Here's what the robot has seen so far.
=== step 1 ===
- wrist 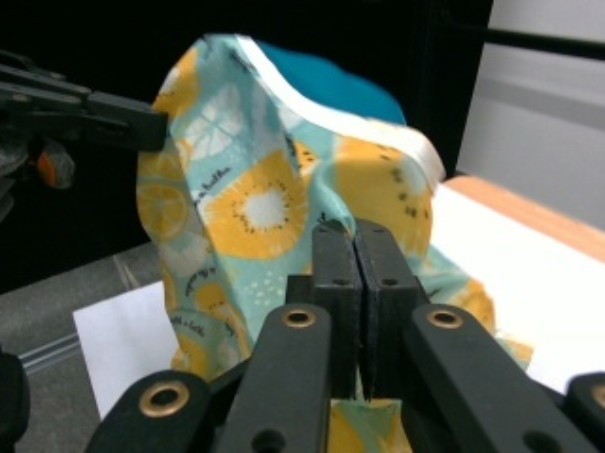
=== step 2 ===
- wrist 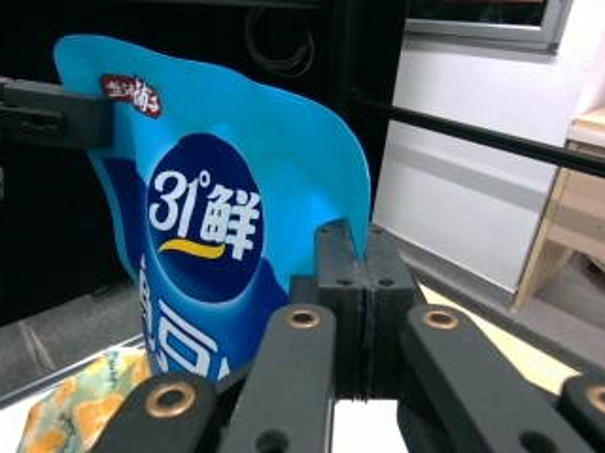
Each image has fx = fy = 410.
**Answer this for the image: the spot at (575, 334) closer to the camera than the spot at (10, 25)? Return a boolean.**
false

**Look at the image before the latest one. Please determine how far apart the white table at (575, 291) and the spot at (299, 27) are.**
About 45.3 inches.

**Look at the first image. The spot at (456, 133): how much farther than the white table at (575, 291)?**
My estimate is 41.7 inches.

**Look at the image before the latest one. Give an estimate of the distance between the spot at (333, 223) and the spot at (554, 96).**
I'd say 61.5 inches.

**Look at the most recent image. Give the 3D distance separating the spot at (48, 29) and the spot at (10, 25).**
It's about 3.0 inches.

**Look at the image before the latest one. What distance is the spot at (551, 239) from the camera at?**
That's 19.1 inches.

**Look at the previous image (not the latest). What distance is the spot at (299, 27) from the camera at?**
Maybe 50.4 inches.

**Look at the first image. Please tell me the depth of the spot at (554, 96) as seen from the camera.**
About 53.5 inches.

